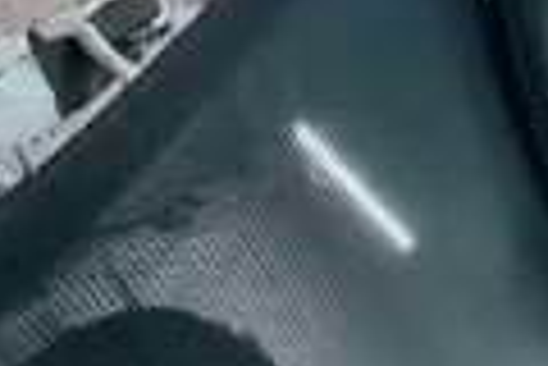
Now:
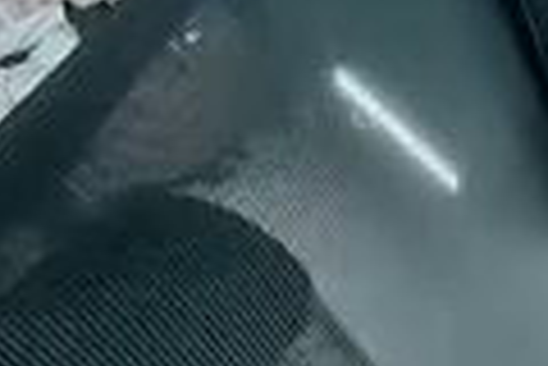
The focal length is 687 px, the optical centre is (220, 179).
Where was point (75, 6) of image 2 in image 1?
[40, 38]
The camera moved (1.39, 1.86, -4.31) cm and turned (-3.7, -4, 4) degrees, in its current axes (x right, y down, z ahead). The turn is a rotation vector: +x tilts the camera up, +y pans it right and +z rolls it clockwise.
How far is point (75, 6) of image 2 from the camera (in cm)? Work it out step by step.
In image 1: (40, 38)
Lens distortion: small
Without the rotation = (40, 38) rotated by (3.7, 4, -4) degrees = (77, 5)
Disparity in x = 77 - 75 = 2 px, too small to triangulate
Depth: about 253.6 cm
